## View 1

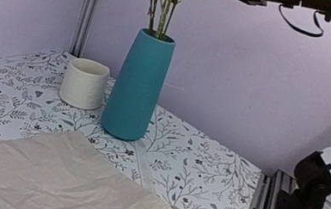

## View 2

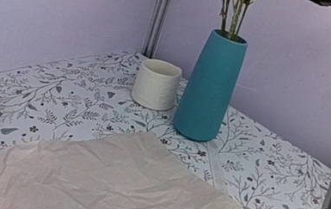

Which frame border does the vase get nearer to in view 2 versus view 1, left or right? right
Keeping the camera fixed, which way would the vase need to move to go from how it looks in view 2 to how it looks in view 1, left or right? left
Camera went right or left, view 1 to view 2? left
